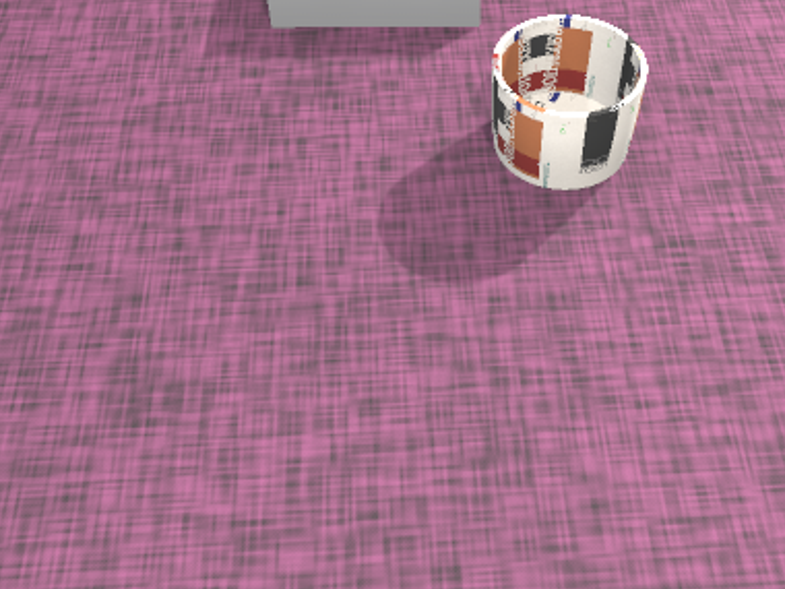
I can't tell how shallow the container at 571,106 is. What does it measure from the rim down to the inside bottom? 3.0 centimetres
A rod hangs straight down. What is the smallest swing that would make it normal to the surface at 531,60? 88 deg
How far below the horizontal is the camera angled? 52 deg
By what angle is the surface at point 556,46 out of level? 88 deg
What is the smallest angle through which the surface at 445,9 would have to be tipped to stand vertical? 0 deg
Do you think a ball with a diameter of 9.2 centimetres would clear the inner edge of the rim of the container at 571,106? no
